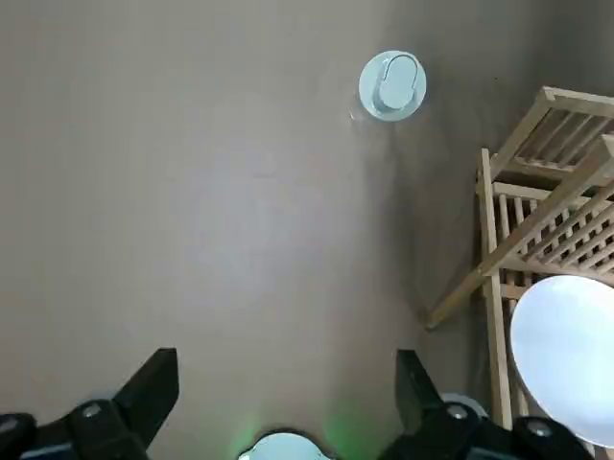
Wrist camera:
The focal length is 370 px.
The distance from the camera to the surface at (368,162) is 574mm.
The distance from the camera to the surface at (527,172) is 533mm.
The distance from the camera to the surface at (531,198) is 533mm.
The distance from the camera to the surface at (255,163) is 582mm.
The distance from the camera to the surface at (175,185) is 596mm.
